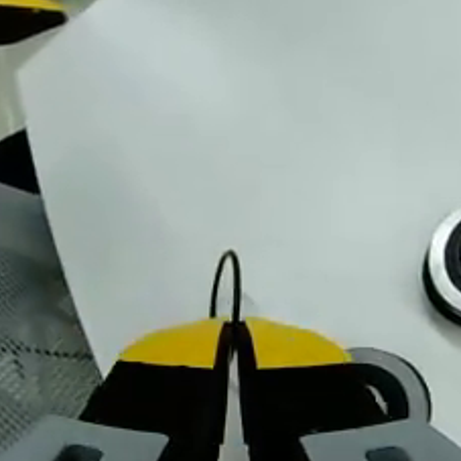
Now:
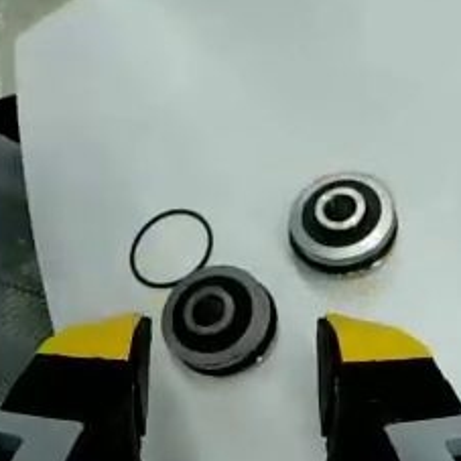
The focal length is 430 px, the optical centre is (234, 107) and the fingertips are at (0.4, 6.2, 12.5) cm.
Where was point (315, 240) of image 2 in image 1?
out of view
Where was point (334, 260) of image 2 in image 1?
out of view
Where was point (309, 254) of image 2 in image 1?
[458, 311]
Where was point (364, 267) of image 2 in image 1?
out of view
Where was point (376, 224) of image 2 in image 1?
out of view
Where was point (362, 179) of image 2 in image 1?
out of view
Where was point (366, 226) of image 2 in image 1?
out of view
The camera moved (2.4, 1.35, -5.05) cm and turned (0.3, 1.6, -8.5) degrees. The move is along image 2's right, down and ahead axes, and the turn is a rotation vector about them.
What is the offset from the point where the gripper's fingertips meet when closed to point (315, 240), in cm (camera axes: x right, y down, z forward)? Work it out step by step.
In image 1: out of view, so can't triangulate
Depth: about 15.2 cm
Right of the camera: about 3.0 cm
Down from the camera: about 4.9 cm
From the fingertips = (right, down, depth) - fingertips = (3.0, 4.9, 15.2) - (0.4, 6.2, 12.5) = (2.6, -1.3, 2.7) cm
Would closing now pinch that exact spot? no
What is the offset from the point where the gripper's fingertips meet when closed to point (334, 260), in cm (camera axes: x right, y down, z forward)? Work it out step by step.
In image 1: out of view, so can't triangulate
Depth: about 14.4 cm
Right of the camera: about 3.5 cm
Down from the camera: about 5.5 cm
From the fingertips = (right, down, depth) - fingertips = (3.5, 5.5, 14.4) - (0.4, 6.2, 12.5) = (3.1, -0.7, 1.9) cm
Would closing now pinch that exact spot? no
